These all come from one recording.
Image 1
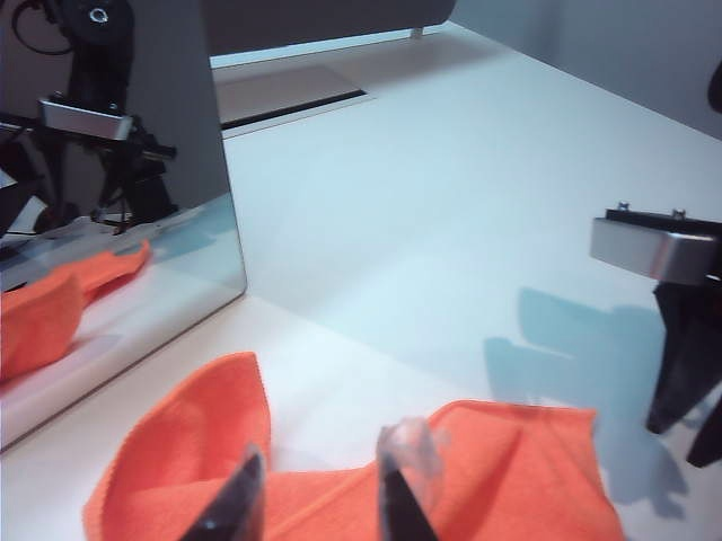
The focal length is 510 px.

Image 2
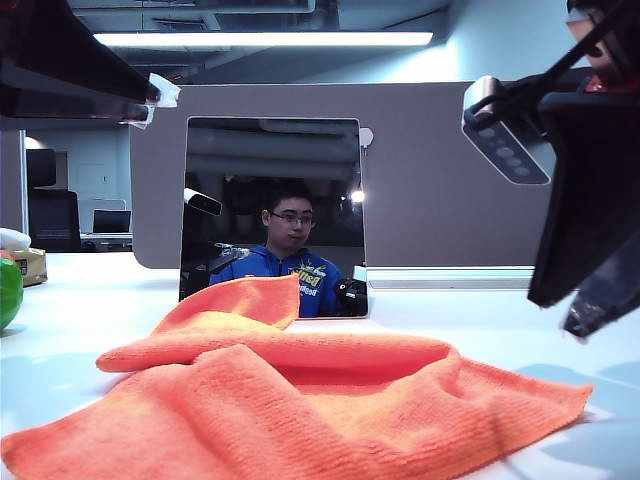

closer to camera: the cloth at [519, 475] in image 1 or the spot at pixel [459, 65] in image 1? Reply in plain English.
Comparing the cloth at [519, 475] in image 1 and the spot at pixel [459, 65] in image 1, the smaller distance from the camera belongs to the cloth at [519, 475] in image 1.
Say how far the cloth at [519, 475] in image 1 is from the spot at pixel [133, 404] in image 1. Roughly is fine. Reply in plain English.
The cloth at [519, 475] in image 1 and the spot at pixel [133, 404] in image 1 are 23 centimetres apart.
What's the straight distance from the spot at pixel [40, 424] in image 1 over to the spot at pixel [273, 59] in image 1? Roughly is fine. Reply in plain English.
The Euclidean distance from the spot at pixel [40, 424] in image 1 to the spot at pixel [273, 59] in image 1 measures 60 centimetres.
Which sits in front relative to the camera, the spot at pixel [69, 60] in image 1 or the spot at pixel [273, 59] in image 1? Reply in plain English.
Of the spot at pixel [273, 59] in image 1 and the spot at pixel [69, 60] in image 1, the one nearer the lens is the spot at pixel [69, 60] in image 1.
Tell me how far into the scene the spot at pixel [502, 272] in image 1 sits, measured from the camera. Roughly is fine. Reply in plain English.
In camera coordinates, the spot at pixel [502, 272] in image 1 has a depth of 47 centimetres.
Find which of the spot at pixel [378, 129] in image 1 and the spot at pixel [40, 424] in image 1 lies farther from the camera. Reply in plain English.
When the spot at pixel [378, 129] in image 1 and the spot at pixel [40, 424] in image 1 are compared by camera distance, the farther is the spot at pixel [378, 129] in image 1.
